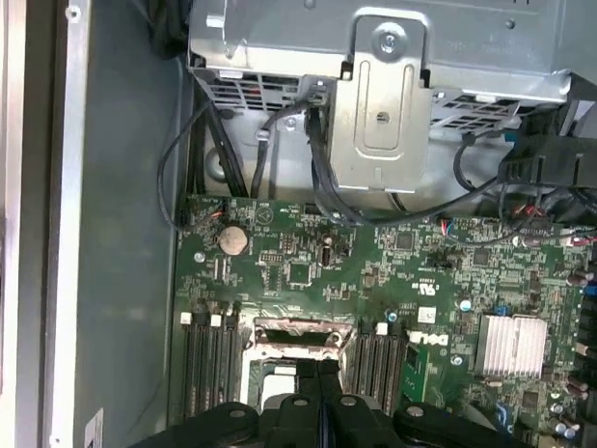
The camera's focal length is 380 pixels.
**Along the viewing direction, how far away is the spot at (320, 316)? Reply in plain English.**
Looking through the camera, the spot at (320, 316) is about 280mm away.

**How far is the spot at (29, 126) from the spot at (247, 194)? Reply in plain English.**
The Euclidean distance from the spot at (29, 126) to the spot at (247, 194) measures 175mm.

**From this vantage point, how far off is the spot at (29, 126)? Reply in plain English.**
Relative to the camera, the spot at (29, 126) sits at a depth of 116mm.

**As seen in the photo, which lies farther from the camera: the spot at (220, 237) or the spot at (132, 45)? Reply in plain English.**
Between the spot at (220, 237) and the spot at (132, 45), the more distant from the lens is the spot at (220, 237).

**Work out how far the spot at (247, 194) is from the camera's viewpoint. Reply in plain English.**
In camera coordinates, the spot at (247, 194) has a depth of 285mm.

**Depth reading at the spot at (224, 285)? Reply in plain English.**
The distance between the camera and the spot at (224, 285) comes out to 276mm.

